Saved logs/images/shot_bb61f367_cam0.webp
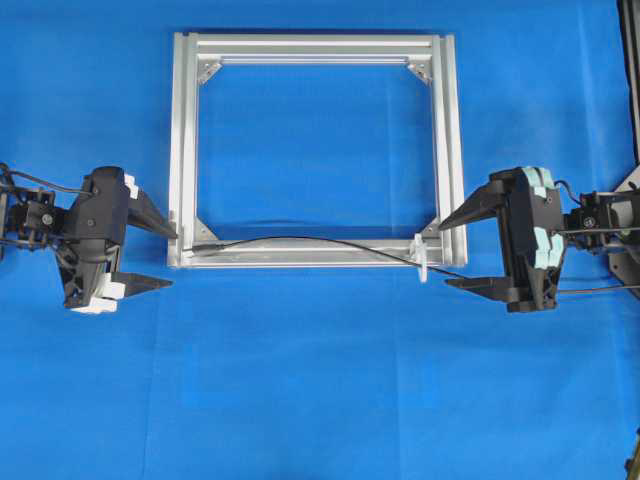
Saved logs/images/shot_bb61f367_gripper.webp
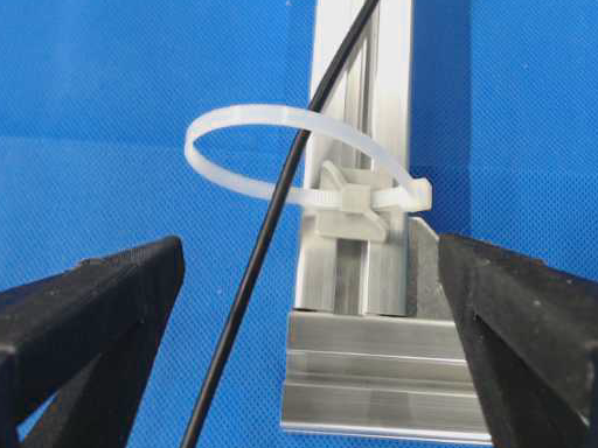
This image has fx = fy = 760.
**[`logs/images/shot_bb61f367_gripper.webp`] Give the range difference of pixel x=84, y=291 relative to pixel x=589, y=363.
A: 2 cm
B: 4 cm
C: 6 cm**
A

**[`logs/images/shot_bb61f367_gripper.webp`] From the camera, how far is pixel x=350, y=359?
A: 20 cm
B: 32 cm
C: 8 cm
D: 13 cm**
A

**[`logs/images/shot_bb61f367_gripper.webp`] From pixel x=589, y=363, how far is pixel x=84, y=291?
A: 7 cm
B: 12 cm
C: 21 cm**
A

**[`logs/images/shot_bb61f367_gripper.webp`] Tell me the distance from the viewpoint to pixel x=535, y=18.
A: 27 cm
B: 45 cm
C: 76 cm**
A

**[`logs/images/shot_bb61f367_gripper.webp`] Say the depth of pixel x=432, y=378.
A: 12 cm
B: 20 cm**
B

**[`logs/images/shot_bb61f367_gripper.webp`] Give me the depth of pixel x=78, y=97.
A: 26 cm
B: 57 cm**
A

